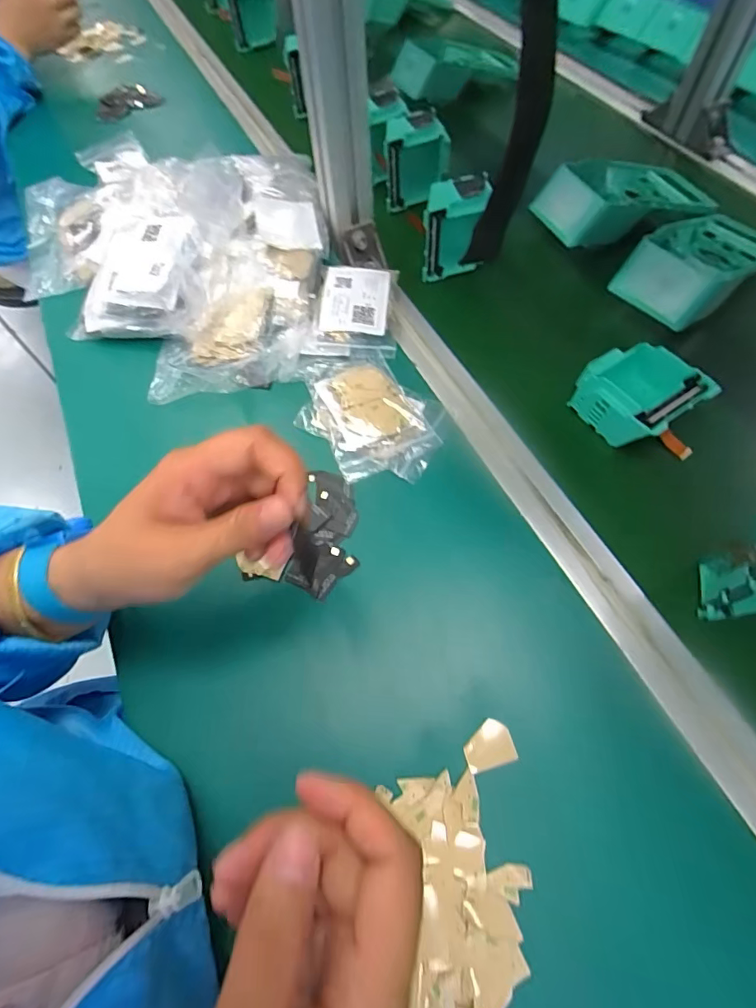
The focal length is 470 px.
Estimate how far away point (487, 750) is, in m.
0.28
